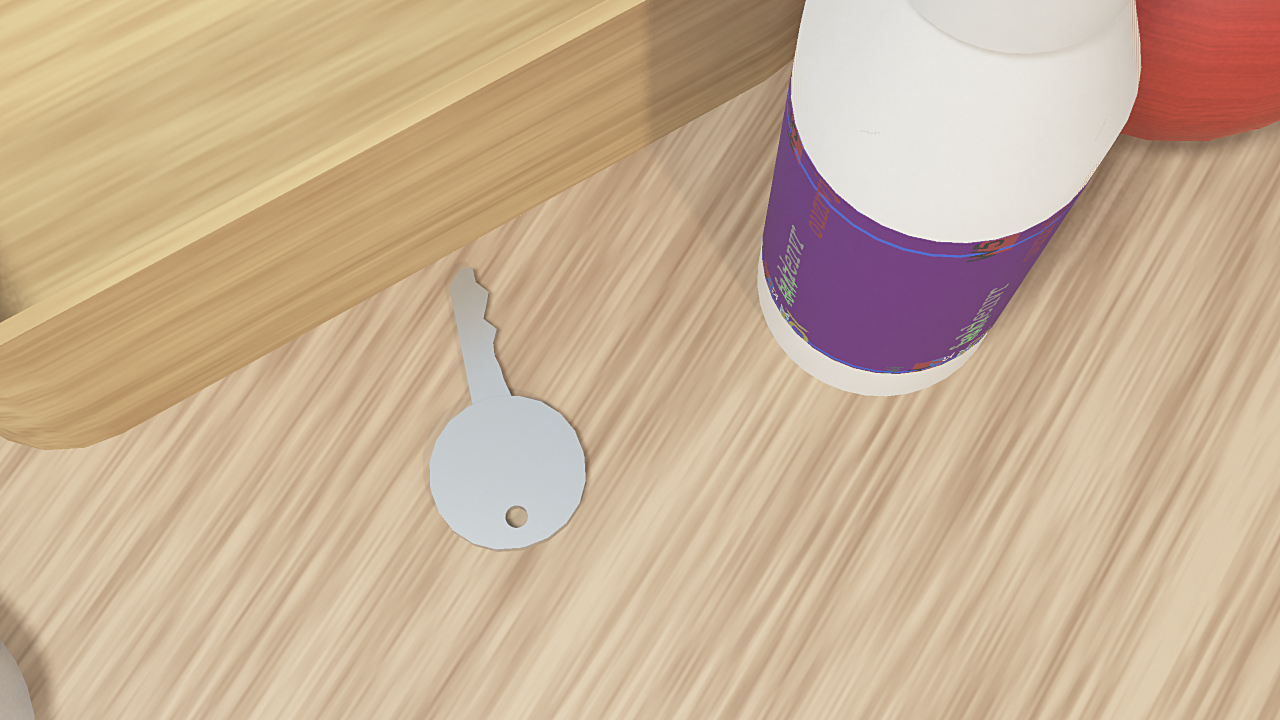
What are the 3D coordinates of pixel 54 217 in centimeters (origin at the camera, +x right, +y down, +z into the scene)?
(-10.9, -2.7, 29.6)

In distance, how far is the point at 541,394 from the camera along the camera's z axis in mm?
288

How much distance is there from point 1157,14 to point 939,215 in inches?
2.65

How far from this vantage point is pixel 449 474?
28.1cm

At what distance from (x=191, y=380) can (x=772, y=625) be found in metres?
0.111

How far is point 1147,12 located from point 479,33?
12.5 centimetres

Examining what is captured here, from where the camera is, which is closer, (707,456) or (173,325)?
(173,325)

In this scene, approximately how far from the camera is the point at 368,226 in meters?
0.267

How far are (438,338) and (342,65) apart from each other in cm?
5.7

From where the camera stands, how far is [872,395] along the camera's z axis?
287mm

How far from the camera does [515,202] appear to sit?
0.291 metres

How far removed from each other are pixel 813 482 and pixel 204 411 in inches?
4.36

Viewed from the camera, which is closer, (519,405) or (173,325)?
(173,325)

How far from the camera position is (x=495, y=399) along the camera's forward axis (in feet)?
0.935

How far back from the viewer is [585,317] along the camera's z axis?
29.2cm

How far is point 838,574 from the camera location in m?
0.278

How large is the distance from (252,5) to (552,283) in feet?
0.267

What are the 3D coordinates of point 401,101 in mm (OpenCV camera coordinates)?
(-45, -49, 302)

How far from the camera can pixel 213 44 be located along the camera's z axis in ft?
1.002

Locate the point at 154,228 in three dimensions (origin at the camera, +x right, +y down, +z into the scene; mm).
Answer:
(-90, -24, 295)
